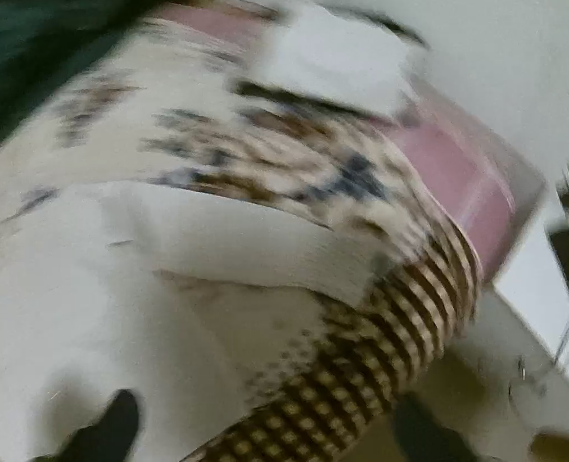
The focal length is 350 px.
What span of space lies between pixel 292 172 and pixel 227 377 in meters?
0.297

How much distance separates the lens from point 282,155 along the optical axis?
20.18 inches

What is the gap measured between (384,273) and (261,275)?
0.161m

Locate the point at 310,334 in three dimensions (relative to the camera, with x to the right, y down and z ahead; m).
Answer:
(0.033, 0.128, 0.420)

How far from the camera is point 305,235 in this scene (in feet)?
1.530

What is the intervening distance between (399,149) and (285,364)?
0.358 m

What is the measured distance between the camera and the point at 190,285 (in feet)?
1.492

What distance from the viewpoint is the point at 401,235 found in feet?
1.460

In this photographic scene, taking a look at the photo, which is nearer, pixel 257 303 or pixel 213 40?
pixel 257 303

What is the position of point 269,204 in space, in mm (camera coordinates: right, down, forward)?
(-21, -38, 489)

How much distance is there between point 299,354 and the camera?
410mm

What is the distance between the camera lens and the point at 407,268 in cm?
43.0

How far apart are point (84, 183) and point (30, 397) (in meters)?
0.372

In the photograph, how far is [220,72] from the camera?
23.27 inches

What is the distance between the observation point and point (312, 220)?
0.472 metres

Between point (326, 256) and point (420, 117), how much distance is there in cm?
30.3

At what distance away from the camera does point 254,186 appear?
501 millimetres

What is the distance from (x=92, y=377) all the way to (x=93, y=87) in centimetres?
59.4

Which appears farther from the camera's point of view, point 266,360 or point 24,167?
point 24,167

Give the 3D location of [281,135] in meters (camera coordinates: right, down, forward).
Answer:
(-0.003, -0.148, 0.526)
